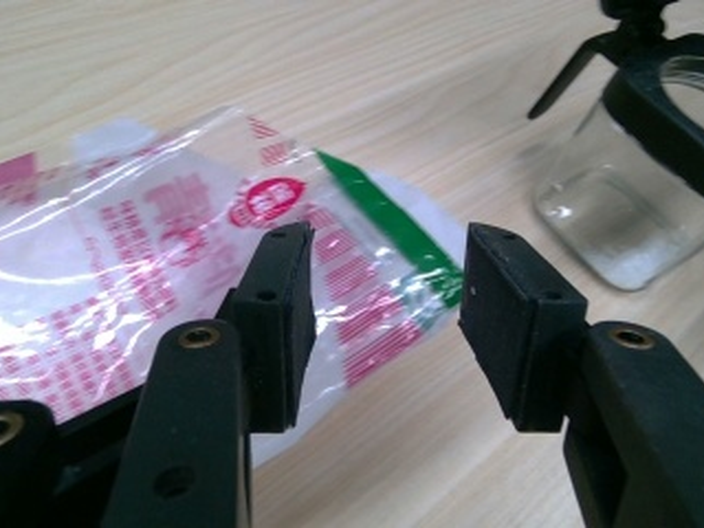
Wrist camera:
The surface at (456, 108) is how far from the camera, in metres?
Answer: 0.279 m
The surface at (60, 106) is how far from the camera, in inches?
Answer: 9.2 in
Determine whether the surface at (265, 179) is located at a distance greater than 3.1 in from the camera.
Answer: Yes
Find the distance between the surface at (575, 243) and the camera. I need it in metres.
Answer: 0.225 m
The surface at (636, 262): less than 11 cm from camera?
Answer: No
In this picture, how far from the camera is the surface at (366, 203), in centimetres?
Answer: 16.6 cm
